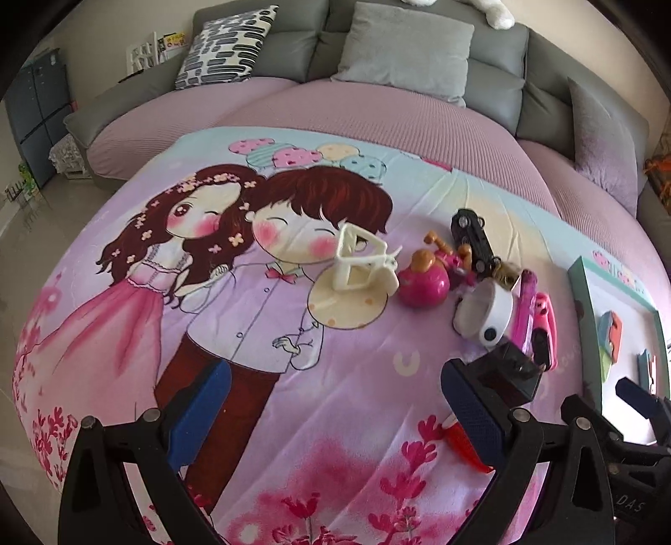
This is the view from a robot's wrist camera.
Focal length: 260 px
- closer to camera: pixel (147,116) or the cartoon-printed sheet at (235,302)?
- The cartoon-printed sheet at (235,302)
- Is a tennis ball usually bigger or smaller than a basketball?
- A tennis ball is usually smaller than a basketball.
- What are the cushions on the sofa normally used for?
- They are used to make sitting or leaning back more comfortable.
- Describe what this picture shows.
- Black robot grippers reach over a pile of small toys and objects on a pink and purple cloth printed with a cartoon couple, with a gray and pink sofa behind it.
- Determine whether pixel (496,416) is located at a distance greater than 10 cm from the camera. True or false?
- False
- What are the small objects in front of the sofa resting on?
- They are resting on a surface covered with a colorful cartoon-printed cloth.
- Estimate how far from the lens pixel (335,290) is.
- 20.3 cm
